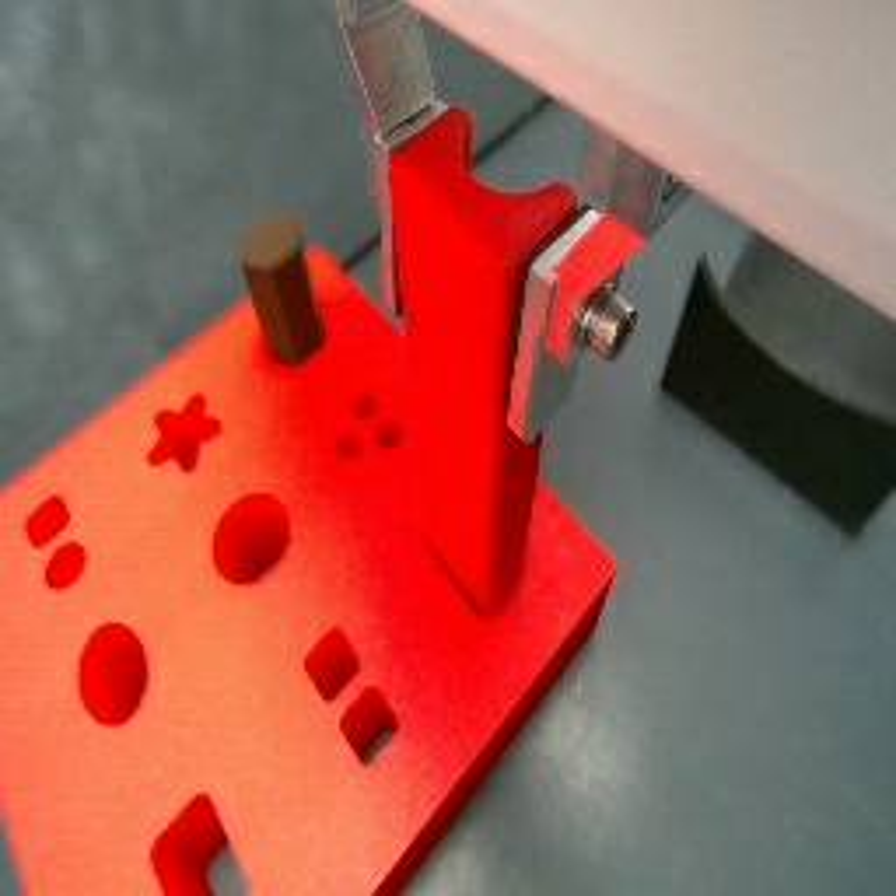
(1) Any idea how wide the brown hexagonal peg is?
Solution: It's about 2.9 cm across.
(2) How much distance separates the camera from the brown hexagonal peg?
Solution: Looks like 26.1 cm.
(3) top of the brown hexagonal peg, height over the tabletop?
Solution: Its top is 10.1 cm up.
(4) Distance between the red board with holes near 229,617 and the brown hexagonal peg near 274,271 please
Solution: I get 12.2 cm.
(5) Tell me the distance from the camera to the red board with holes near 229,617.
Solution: It's roughly 23.7 cm from the lens.
